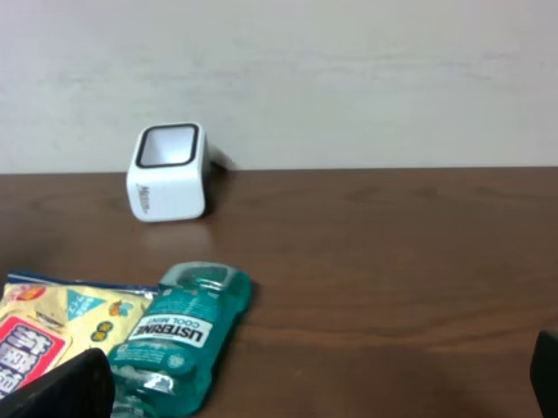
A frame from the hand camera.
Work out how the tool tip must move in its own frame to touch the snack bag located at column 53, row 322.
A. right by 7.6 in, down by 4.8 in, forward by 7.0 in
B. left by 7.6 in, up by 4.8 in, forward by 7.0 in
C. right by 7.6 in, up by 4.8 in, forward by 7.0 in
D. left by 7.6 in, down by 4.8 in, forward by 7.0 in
D
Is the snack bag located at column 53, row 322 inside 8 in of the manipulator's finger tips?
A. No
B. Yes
A
